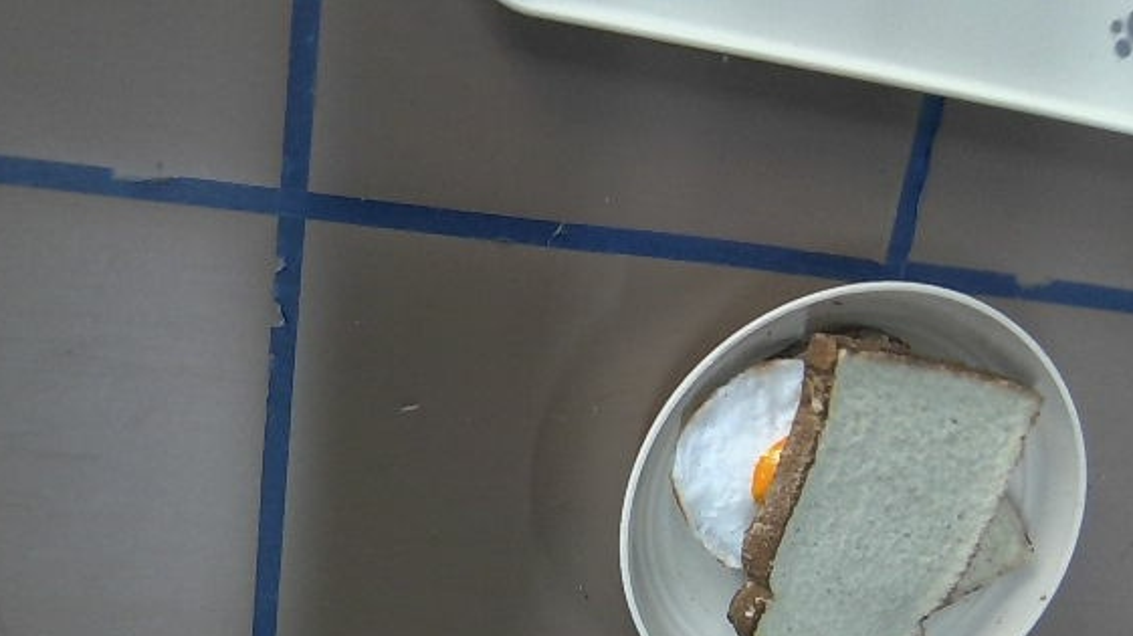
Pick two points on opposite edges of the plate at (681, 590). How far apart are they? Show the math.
True span ≈ 17.5 cm
Edges: (634, 619), (1071, 401)
Span in pixels = √((1071 - 634)² + (619 - 401)²) = 488 px
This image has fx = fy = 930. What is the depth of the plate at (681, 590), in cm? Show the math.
Depth = focal length × true span / span in pixels = 930 × 17.5 / 488 = 33.4 cm
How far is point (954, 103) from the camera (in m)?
0.317
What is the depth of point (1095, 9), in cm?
30.9
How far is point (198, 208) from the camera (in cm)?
29.8
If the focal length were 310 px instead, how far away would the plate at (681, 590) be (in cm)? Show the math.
Depth = focal length × true span / span in pixels = 310 × 17.5 / 488 = 11.1 cm
